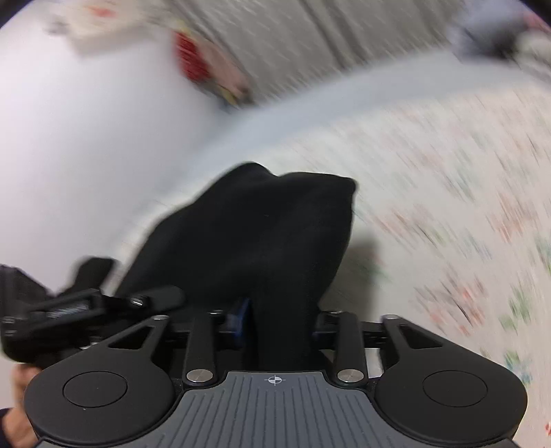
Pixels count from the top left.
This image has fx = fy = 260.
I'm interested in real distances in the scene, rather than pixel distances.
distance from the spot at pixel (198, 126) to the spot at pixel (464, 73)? The segment joining the spot at pixel (198, 126) and the spot at pixel (464, 73) has a length of 2.0 meters.
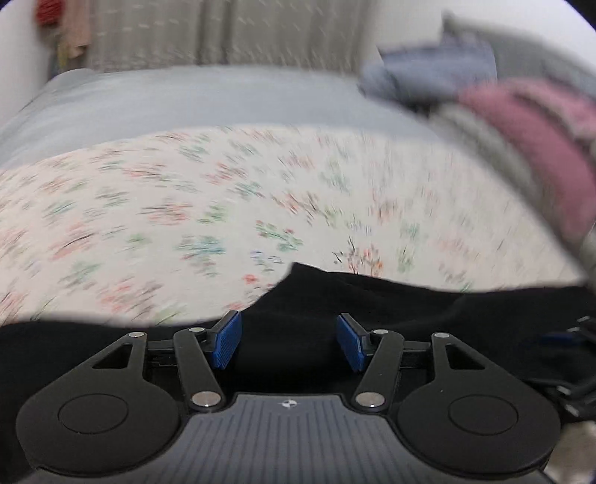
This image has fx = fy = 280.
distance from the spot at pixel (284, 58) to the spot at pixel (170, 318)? The segment joining the spot at pixel (284, 58) and the spot at pixel (170, 318) has a length of 2.2 meters.
